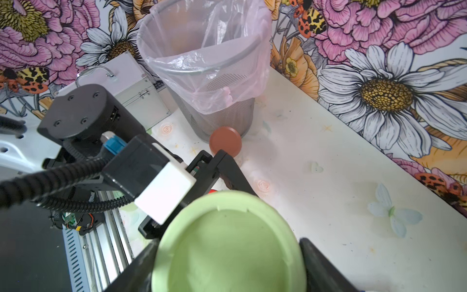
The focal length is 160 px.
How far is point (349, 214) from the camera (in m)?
0.409
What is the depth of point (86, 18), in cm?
46.3
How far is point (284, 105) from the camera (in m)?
0.567
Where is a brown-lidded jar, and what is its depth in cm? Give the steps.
Position in the image: (225, 141)
Edges: (210, 137), (241, 149)
Size in pixels = sqrt((241 - 210)^2 + (149 - 137)^2) = 33 px
Real size: about 8.3 cm
Distance = focal length * real size / size in pixels = 160 * 8.3 / 33 = 40.2 cm
